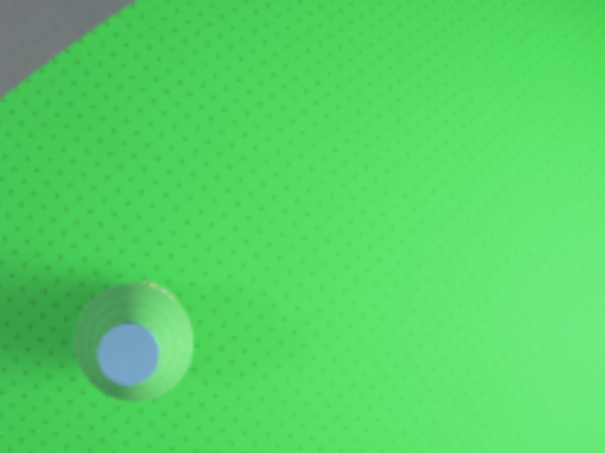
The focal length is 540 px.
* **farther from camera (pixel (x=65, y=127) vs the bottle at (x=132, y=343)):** pixel (x=65, y=127)
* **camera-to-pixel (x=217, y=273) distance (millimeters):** 416
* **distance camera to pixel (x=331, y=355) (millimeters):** 435
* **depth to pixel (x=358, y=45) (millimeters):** 469
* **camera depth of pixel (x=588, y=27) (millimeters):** 558
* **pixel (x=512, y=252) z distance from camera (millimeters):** 492
